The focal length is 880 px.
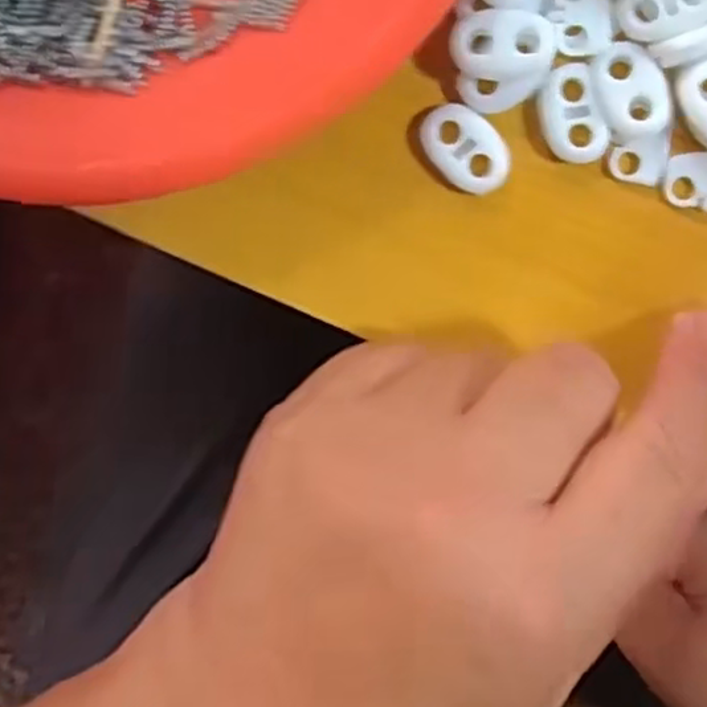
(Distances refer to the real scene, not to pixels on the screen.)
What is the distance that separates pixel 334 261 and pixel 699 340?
86mm

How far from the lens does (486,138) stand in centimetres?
19.1

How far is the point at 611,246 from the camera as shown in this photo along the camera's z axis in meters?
0.19

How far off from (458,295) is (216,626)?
8.6cm

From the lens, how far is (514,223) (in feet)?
0.65

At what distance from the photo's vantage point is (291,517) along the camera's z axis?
171 mm

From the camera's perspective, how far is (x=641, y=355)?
0.19 metres

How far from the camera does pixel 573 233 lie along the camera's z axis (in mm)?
196

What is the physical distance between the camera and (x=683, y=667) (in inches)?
9.61

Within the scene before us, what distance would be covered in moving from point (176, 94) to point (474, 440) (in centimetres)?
10.4

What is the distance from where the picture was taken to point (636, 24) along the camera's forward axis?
17.5 centimetres

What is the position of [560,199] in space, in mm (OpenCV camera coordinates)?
(48, -36, 195)

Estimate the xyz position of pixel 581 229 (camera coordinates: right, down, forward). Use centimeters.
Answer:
(5.3, -2.9, 19.5)

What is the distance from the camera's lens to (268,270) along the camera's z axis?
213 mm

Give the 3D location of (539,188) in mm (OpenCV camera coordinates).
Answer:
(43, -39, 196)

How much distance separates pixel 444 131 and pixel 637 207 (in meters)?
0.05

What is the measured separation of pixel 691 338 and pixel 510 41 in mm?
75

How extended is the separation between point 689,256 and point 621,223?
0.02 metres
